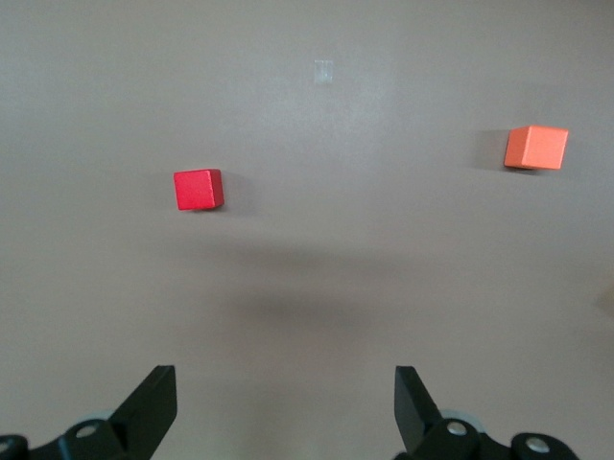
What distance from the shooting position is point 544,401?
22.51 inches

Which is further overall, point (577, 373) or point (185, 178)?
point (577, 373)

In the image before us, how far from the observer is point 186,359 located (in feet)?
1.866

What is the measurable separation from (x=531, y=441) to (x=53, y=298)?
64.0 centimetres

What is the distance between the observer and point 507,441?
0.581 m

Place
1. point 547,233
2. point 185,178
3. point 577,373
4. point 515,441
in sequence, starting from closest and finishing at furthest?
point 515,441 → point 185,178 → point 547,233 → point 577,373

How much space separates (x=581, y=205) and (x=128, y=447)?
61.2cm

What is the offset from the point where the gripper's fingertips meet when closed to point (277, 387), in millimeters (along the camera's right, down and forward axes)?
(-40, 176, 411)

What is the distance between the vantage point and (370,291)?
54.5 cm

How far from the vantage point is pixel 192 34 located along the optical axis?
48.6cm

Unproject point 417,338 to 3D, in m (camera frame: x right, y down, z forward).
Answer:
(0.162, 0.157, 0.557)

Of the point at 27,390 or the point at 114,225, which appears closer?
the point at 114,225

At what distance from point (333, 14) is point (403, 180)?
23.6cm

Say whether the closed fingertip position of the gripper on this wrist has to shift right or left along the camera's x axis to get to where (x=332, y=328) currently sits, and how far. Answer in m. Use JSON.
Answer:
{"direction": "right", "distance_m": 0.044}

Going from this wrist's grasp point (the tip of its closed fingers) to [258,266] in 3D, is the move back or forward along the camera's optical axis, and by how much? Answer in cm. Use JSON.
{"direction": "forward", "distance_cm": 37.7}

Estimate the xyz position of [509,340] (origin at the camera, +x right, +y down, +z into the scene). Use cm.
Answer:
(30.1, 16.0, 55.5)

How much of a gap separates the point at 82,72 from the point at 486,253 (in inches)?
24.20

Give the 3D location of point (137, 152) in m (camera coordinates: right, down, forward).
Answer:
(-0.240, -0.114, 0.515)

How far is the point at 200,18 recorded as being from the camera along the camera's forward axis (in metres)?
0.483

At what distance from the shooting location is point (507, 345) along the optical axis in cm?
55.6

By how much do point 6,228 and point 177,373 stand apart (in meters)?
0.328

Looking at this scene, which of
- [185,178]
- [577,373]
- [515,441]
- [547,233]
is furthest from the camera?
[577,373]

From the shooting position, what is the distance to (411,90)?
0.495 meters

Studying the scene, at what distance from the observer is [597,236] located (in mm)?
525

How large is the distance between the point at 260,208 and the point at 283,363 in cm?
24.0

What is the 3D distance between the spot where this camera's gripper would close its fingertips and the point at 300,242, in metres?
0.373
